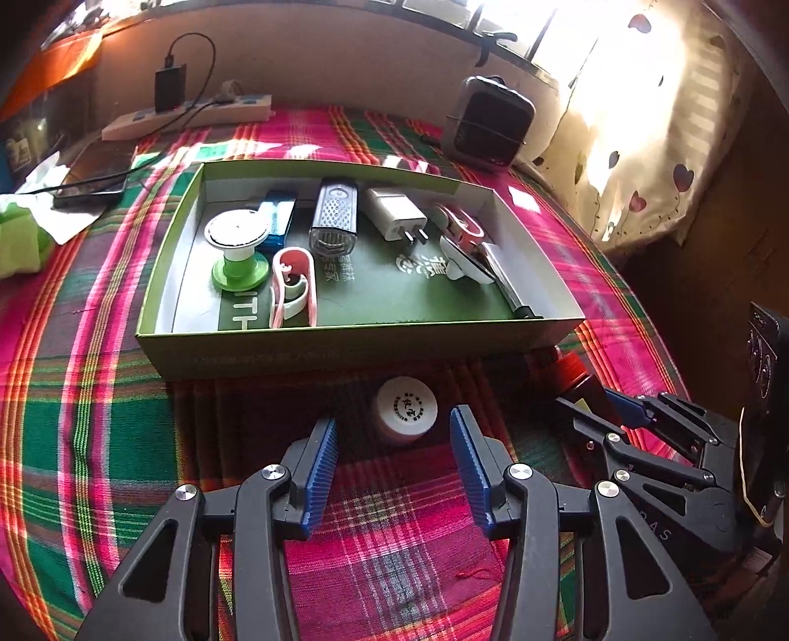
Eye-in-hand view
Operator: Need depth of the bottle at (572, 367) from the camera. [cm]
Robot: 15.4 cm.
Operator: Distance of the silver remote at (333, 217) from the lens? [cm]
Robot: 16.7 cm.
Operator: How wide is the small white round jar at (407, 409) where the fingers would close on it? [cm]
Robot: 2.8 cm.
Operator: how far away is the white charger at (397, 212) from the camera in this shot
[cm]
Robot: 19.6 cm.
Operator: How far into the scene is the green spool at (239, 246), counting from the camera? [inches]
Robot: 4.8 in.
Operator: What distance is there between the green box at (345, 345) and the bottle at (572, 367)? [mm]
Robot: 128 mm.
